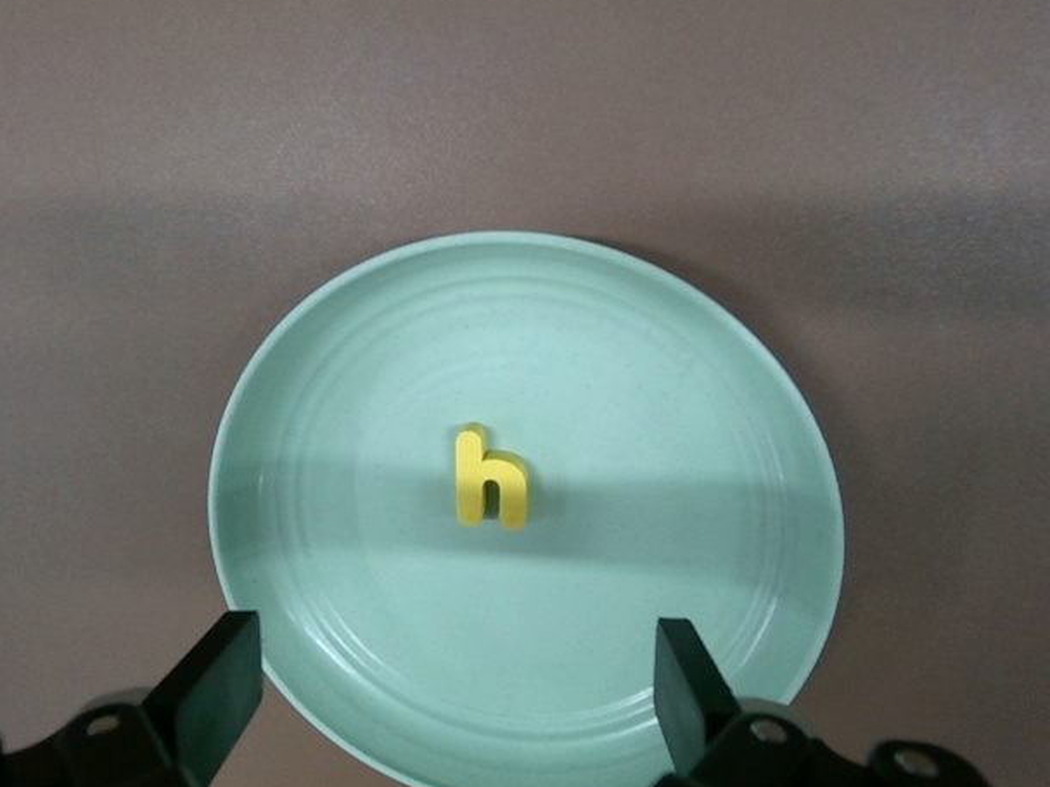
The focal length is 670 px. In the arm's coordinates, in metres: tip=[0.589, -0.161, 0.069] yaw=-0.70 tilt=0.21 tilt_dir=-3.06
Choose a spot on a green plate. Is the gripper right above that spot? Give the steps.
Green plate: pixel (343, 390)
Spot straight below the gripper: (502, 528)
Offset right in the image ≈ -0.053 m
Offset up in the image ≈ 0.049 m
Image right, in the arm's axes = (cos(yaw), sin(yaw)) = (cos(-0.70), sin(-0.70)) = (0.765, -0.644)
Image up, in the arm's axes = (-sin(yaw), cos(yaw)) = (0.644, 0.765)
Move = offset right * image right + offset up * image up = -0.053 * (0.765, -0.644) + 0.049 * (0.644, 0.765) = (-0.009, 0.072) m
New position = tip + move = (0.589, -0.161) + (-0.009, 0.072) = (0.580, -0.089) m
Distance to move = sqrt((-0.009)^2 + 0.072^2) = 0.073 m
Lined up (within 0.02 m)? 0.073 >= 0.02, so no
